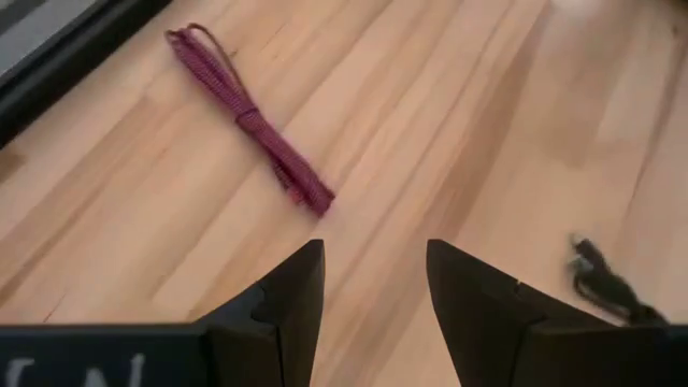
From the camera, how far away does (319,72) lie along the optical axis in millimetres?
266

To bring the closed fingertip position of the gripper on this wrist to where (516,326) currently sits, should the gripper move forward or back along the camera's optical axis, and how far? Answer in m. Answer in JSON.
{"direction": "back", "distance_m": 0.049}

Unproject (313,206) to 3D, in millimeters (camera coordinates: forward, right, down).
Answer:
(232, -22, 7)

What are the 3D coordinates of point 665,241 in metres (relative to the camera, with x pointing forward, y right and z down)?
(0.275, 0.254, 0.036)

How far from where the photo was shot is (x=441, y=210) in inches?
9.87

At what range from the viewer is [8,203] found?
8.08 inches

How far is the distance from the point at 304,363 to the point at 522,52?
0.33m

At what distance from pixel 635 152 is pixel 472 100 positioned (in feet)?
0.50

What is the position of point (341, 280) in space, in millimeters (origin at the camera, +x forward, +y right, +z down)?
(226, -4, 54)

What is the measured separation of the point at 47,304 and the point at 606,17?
0.50m

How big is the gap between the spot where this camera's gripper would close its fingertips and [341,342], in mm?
128

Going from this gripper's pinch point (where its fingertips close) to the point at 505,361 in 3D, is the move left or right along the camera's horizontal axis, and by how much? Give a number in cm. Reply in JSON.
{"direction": "right", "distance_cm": 2.0}

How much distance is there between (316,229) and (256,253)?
41 mm

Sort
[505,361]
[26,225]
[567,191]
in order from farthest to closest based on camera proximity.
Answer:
[567,191] → [26,225] → [505,361]

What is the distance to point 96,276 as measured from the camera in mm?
203

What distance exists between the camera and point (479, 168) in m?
0.27

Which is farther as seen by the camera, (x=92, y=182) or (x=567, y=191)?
(x=567, y=191)

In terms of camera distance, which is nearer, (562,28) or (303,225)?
(303,225)

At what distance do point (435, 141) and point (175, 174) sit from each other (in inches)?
7.32

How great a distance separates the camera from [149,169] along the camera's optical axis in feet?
0.74

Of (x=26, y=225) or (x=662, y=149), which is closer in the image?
(x=26, y=225)

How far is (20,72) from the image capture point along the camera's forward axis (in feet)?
0.69

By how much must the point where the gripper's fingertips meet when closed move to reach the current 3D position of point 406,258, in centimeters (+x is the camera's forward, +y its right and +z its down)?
(12.7, 3.1, 2.3)

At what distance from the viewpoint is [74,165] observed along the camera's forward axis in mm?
217

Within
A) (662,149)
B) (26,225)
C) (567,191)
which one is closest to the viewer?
(26,225)

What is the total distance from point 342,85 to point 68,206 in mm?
198

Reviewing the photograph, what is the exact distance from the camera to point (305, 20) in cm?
27.6
